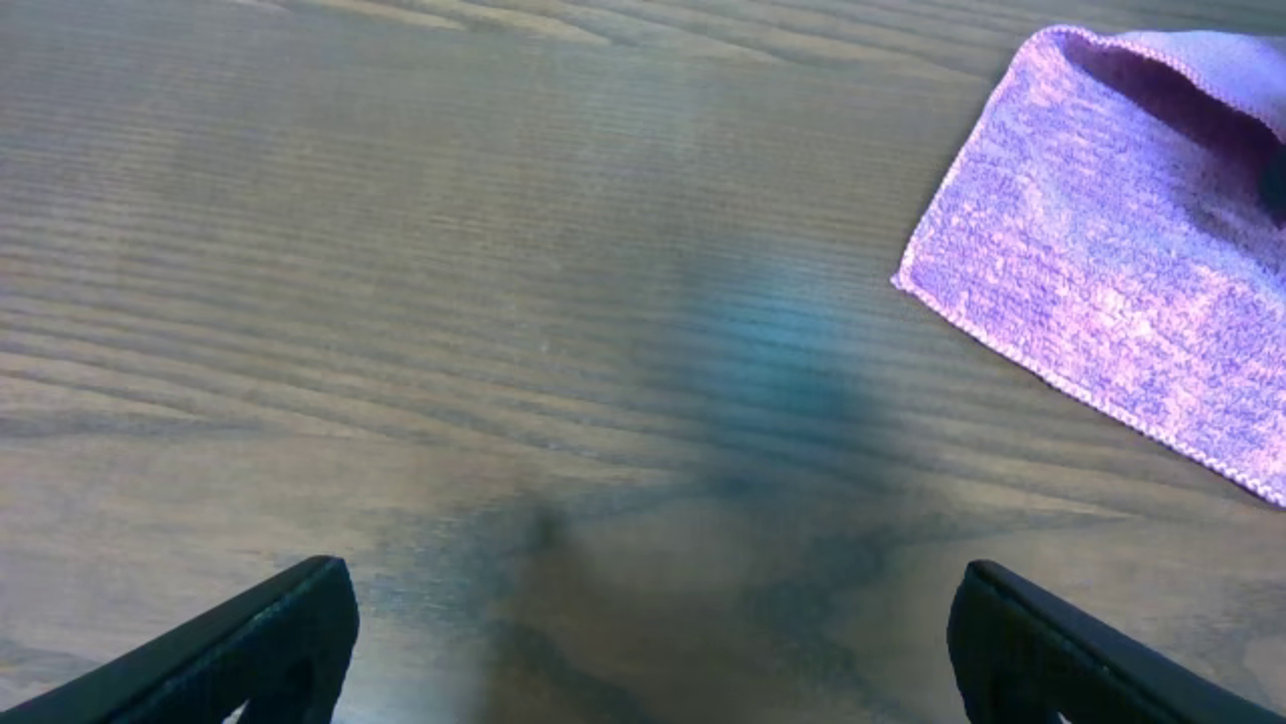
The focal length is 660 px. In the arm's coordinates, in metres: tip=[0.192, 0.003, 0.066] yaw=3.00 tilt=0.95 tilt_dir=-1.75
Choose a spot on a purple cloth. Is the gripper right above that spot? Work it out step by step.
Purple cloth: at (1096, 252)
Spot straight below the gripper: (626, 645)
Offset right in the image ≈ 0.161 m
Offset up in the image ≈ 0.127 m
Image right, in the arm's axes = (cos(yaw), sin(yaw)) = (cos(3.00), sin(3.00)) = (-0.990, 0.141)
Image up, in the arm's axes = (-sin(yaw), cos(yaw)) = (-0.141, -0.990)
Move = offset right * image right + offset up * image up = 0.161 * (-0.990, 0.141) + 0.127 * (-0.141, -0.990) = (-0.177, -0.103) m
Goal = tip + move = (0.192, 0.003) + (-0.177, -0.103) = (0.015, -0.100) m
Distance to move = sqrt((-0.177)^2 + (-0.103)^2) = 0.205 m
Lined up (within 0.02 m)? 0.205 >= 0.02, so no
